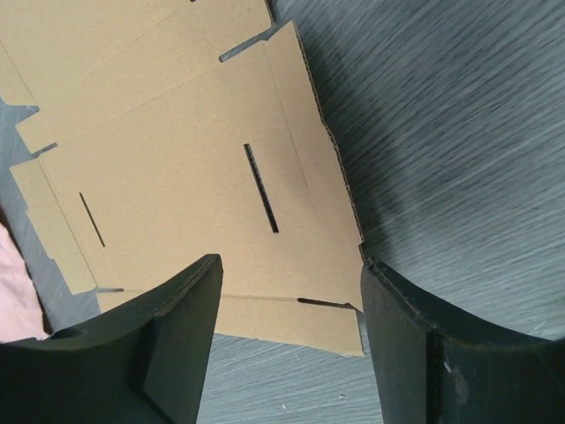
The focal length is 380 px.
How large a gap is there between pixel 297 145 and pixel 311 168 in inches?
0.48

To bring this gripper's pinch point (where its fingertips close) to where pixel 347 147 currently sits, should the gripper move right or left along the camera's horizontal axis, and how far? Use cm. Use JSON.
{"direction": "right", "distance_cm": 2.6}

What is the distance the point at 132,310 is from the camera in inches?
3.59

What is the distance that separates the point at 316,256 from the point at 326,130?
66 mm

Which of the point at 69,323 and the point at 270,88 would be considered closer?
the point at 270,88

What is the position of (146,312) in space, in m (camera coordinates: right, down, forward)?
(-0.031, 0.023, 0.088)

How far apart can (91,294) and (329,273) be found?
1.044 ft

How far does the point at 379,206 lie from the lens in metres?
0.170

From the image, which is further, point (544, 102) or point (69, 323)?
point (69, 323)

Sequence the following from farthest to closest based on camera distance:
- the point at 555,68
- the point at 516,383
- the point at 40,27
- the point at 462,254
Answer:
the point at 40,27, the point at 462,254, the point at 555,68, the point at 516,383

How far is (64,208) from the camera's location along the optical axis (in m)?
0.344

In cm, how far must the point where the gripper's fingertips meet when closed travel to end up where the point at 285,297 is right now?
7.7

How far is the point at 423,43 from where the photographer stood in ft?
0.436

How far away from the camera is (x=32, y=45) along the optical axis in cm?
26.9

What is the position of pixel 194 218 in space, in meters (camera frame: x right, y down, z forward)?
(-0.056, 0.004, 0.247)

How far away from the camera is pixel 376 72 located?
14.6 cm

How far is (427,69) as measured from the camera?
0.136 meters

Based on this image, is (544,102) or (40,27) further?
(40,27)

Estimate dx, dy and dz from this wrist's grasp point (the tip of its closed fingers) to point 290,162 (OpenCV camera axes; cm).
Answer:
(0.1, -4.3, 3.4)

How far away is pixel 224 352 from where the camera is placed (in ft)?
0.995

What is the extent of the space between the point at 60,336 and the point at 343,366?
0.617 feet

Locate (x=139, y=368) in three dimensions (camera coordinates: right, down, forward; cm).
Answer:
(-2.7, 3.0, 7.3)

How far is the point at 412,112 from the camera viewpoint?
0.144 m

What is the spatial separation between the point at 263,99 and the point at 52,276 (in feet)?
1.334

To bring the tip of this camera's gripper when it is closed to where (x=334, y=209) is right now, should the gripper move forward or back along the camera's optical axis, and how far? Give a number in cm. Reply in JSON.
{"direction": "forward", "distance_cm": 3.1}

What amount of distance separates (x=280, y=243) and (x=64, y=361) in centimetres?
16.1

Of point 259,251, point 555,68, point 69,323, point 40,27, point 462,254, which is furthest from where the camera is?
point 69,323
